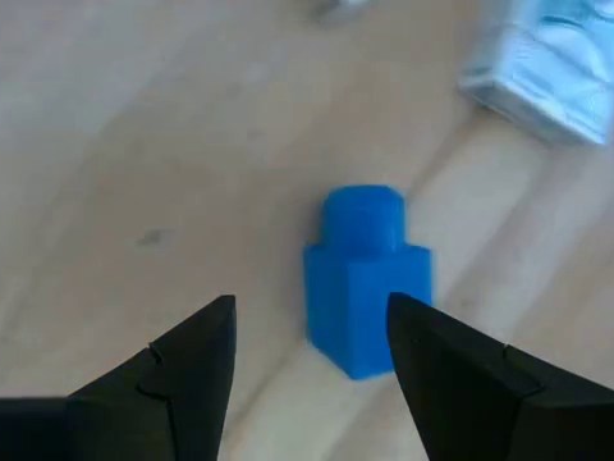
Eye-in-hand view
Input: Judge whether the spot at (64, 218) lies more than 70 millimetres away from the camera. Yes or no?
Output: Yes.
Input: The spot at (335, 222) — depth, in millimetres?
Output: 131 millimetres.
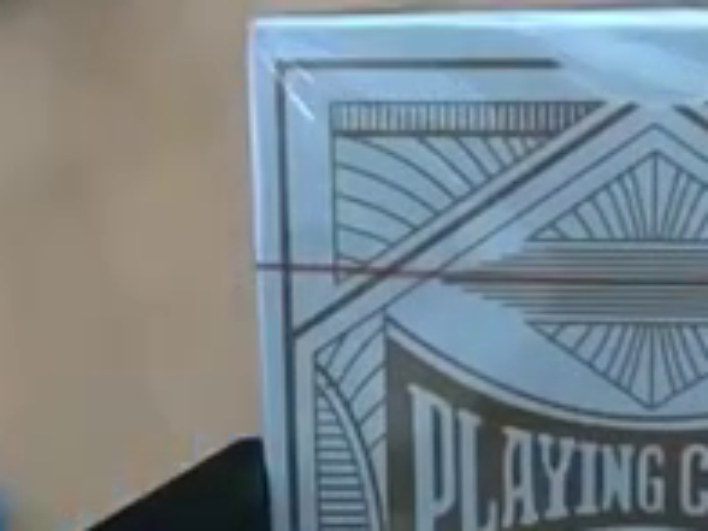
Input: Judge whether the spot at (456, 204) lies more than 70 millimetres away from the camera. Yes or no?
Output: Yes.
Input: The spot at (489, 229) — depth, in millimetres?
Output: 93 millimetres.
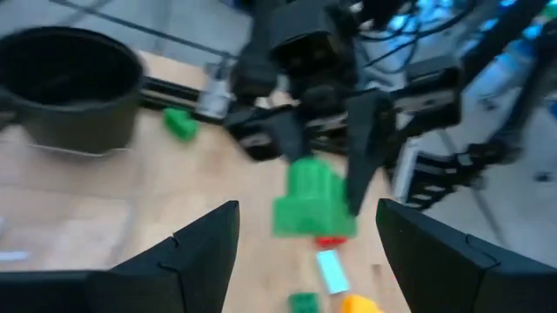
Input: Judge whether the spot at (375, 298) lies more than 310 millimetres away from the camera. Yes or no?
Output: Yes.
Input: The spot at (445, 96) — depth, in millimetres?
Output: 195 millimetres.
